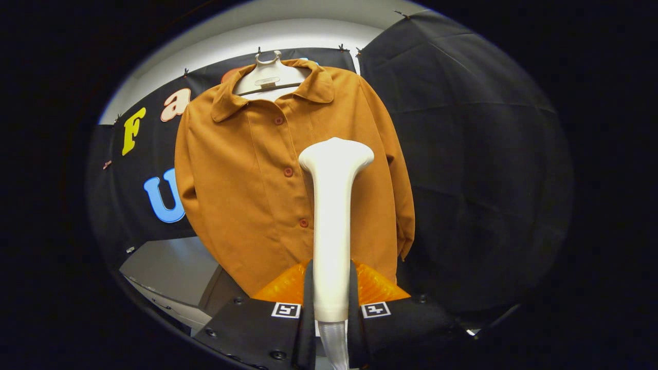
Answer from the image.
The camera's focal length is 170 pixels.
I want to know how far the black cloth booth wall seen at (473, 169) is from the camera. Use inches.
Around 16.1 in
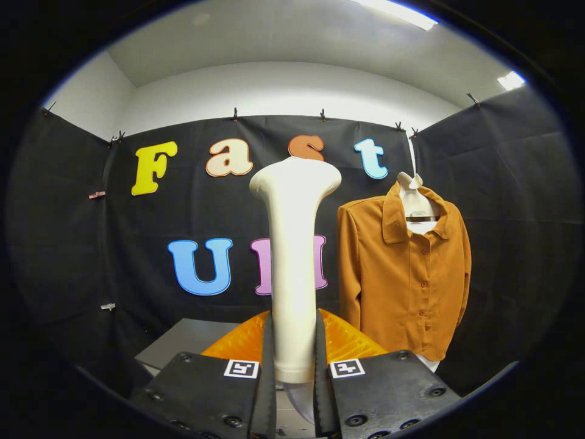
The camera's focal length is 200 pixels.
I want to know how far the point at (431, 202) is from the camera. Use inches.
Around 18.1 in
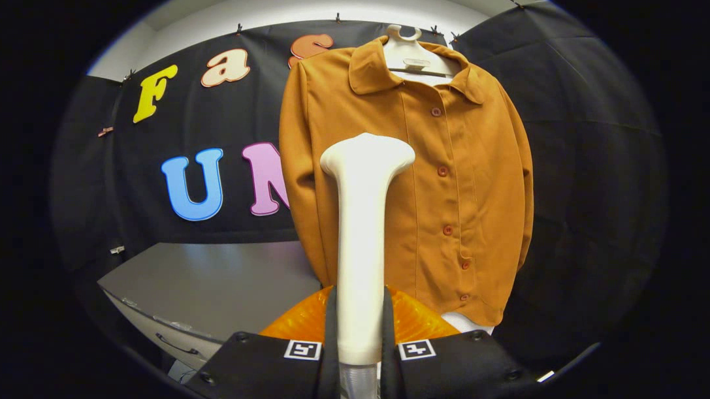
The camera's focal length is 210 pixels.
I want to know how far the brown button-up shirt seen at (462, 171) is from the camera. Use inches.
Around 11.6 in
